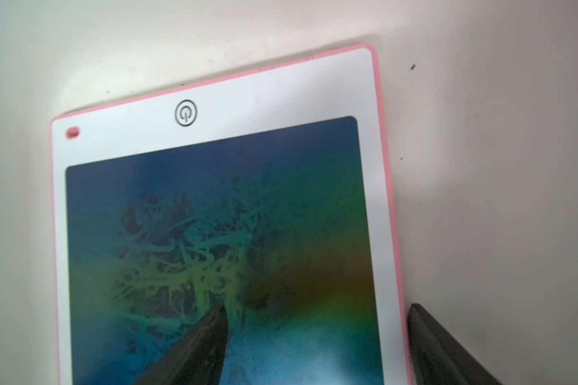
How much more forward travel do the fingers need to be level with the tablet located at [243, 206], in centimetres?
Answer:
2.8 cm
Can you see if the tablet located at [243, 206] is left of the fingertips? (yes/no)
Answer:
yes
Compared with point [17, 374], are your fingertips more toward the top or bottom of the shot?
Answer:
top
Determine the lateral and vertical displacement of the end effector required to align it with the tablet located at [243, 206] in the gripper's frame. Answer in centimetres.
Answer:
left 3.5 cm, then up 3.6 cm
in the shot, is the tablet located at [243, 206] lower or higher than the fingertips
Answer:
higher
